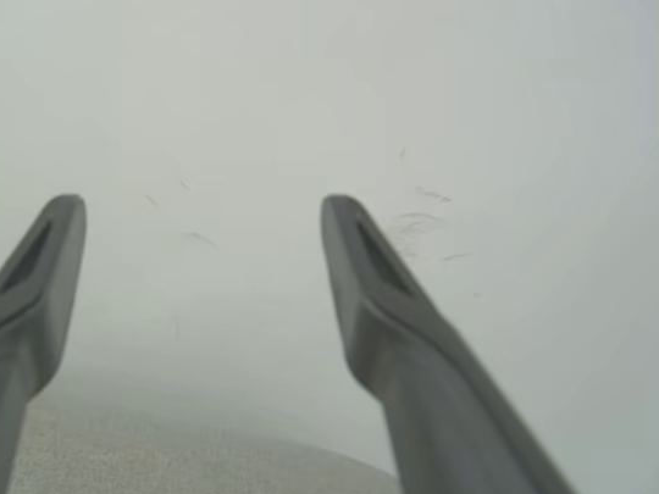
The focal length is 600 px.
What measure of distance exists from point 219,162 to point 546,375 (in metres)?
0.424

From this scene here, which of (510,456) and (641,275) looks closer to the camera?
(510,456)

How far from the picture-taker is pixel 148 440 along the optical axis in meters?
0.410

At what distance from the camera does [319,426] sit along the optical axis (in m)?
0.681

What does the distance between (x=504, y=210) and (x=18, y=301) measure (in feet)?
1.933

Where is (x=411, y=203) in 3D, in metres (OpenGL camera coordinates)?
(0.076, 0.045, -0.601)

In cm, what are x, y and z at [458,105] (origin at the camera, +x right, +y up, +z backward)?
(11.5, 13.2, -57.2)

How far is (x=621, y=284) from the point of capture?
68.7cm

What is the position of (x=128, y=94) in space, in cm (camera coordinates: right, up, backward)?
(-17.8, 13.7, -50.3)

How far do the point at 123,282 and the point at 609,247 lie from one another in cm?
48.6

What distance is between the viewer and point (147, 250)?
0.564 m

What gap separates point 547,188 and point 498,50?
0.146m

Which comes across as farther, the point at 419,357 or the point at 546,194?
the point at 546,194

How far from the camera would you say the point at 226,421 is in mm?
655

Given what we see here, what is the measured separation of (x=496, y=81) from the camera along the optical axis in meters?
0.571

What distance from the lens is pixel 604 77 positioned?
0.593 metres

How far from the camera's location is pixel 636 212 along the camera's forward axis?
0.657 metres

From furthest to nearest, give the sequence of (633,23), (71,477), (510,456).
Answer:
1. (633,23)
2. (71,477)
3. (510,456)

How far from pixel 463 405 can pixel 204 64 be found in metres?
0.483

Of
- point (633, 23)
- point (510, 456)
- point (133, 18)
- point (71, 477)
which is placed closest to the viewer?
point (510, 456)

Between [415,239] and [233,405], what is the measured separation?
0.258 meters

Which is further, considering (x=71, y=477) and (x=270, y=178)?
(x=270, y=178)

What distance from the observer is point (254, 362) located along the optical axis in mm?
636
